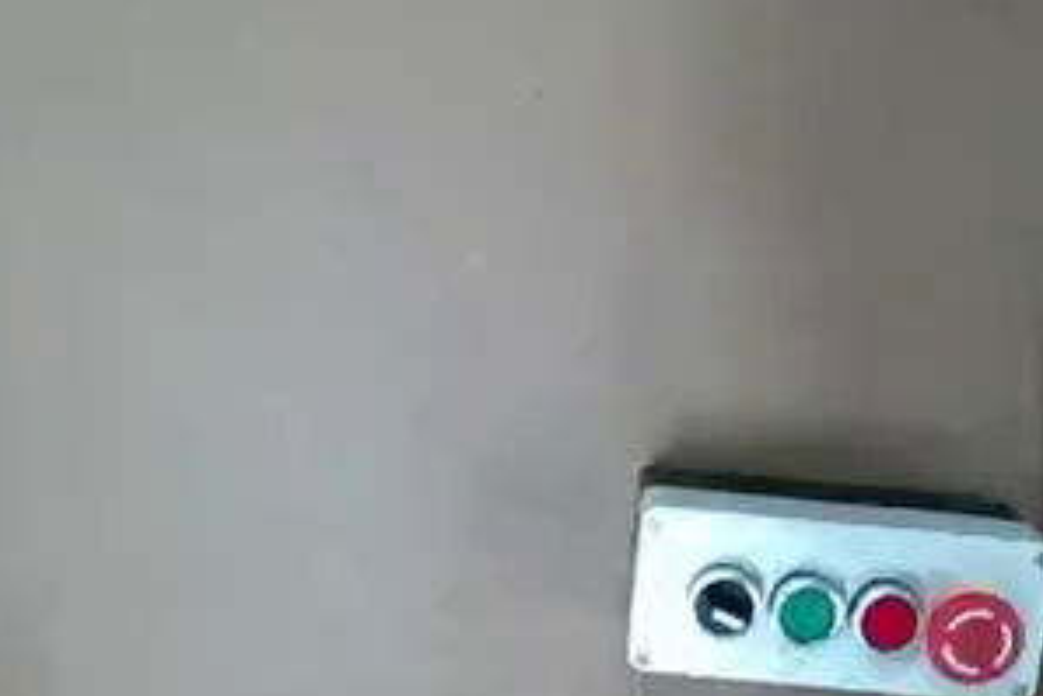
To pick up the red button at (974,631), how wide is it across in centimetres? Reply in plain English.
Around 3.7 centimeters, I'd say.
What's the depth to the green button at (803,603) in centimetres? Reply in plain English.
Depth: 54.4 centimeters.
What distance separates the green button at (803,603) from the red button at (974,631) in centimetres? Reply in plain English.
About 6.8 centimeters.
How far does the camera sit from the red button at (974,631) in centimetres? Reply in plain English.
Maybe 53.6 centimeters.
